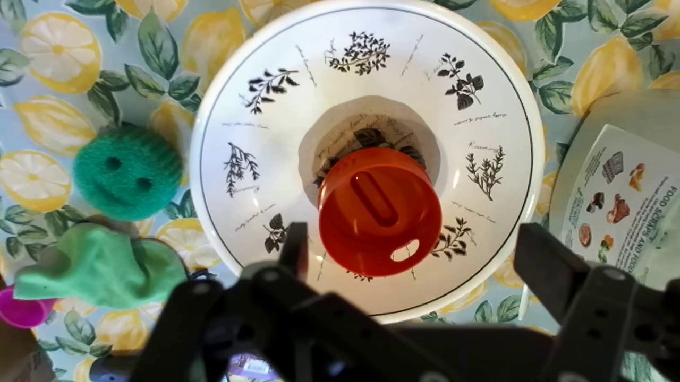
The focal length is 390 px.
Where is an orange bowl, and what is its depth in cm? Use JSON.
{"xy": [366, 243], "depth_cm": 43.1}
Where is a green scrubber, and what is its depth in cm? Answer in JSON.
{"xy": [127, 172], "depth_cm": 39.3}
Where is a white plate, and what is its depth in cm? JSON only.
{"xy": [533, 142], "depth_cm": 35.4}
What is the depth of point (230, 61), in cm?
32.0
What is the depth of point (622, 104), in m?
0.37
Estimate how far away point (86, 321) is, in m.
0.52
